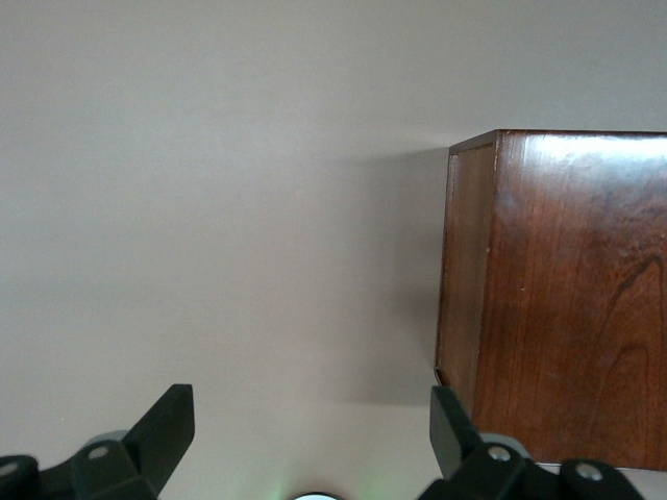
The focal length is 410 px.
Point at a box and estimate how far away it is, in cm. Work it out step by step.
Position in the image: (563, 291)
Opposite edges: (550, 131), (550, 460)
Apparent span = 460 − 131 = 329 px
Physical span ≈ 33.8 cm
Depth = focal length × physical span / apparent span = 410 × 33.8 / 329 = 42.1 cm
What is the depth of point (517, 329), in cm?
40.2
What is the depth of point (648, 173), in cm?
36.9
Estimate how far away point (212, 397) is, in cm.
66.7
